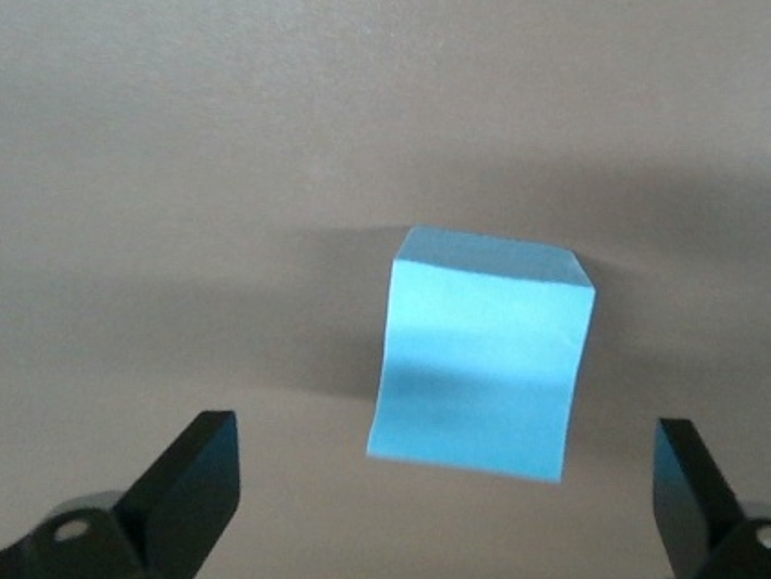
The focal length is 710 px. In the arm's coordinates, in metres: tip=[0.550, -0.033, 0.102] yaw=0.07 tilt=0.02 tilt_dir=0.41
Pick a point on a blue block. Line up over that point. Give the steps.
Blue block: pixel (488, 311)
Going straight down, the gripper lands at: (454, 383)
Gap right in the image ≈ 0.012 m
Gap up in the image ≈ 0.022 m
Image right, in the arm's axes = (cos(yaw), sin(yaw)) = (cos(0.07), sin(0.07)) = (0.998, 0.070)
Image up, in the arm's axes = (-sin(yaw), cos(yaw)) = (-0.070, 0.998)
Move = gap right × image right + gap up × image up = 0.012 × (0.998, 0.070) + 0.022 × (-0.070, 0.998) = (0.010, 0.023) m
New position = tip + move = (0.550, -0.033) + (0.010, 0.023) = (0.560, -0.010) m
Distance to move = √(0.010² + 0.023²) = 0.025 m
Lined up before the move (within 0.02 m)? 0.025 ≥ 0.02, so no
